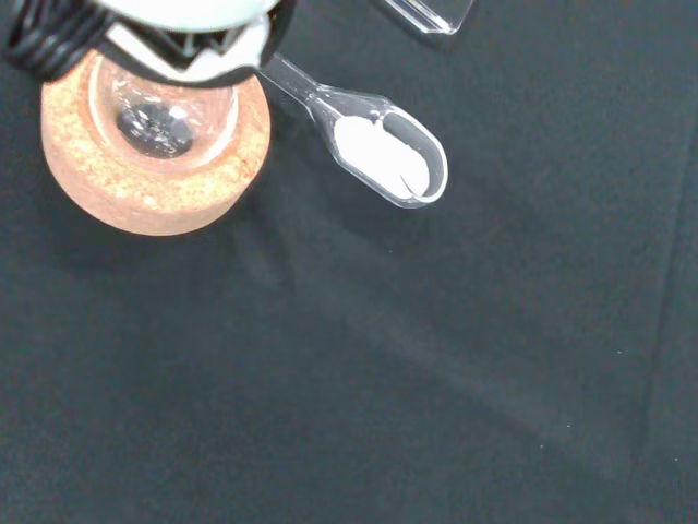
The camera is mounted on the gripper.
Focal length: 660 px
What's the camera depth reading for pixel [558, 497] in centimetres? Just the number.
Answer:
30.3
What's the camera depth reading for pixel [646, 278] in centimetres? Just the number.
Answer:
36.5
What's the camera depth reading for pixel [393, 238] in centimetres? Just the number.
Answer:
30.1
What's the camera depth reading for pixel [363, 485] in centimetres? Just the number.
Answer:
26.5
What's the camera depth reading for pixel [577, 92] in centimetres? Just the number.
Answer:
38.0
